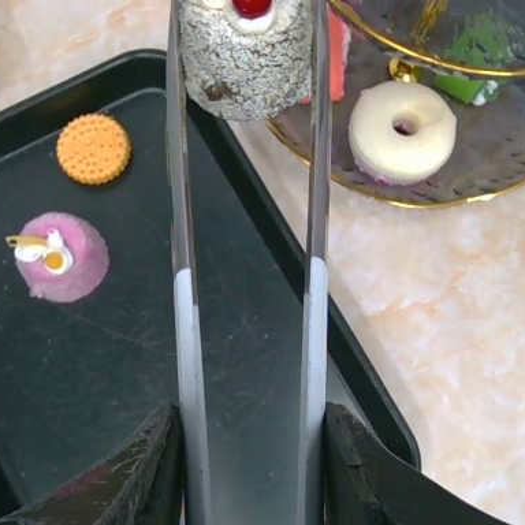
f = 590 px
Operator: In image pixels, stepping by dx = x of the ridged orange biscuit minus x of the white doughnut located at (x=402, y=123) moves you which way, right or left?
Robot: left
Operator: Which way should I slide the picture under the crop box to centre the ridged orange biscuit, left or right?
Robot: right
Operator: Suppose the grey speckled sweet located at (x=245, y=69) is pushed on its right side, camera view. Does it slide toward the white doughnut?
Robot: no
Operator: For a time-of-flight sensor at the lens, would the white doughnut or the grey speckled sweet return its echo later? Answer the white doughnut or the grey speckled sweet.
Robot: the white doughnut
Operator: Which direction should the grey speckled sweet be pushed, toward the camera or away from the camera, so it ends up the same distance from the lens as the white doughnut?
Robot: away from the camera
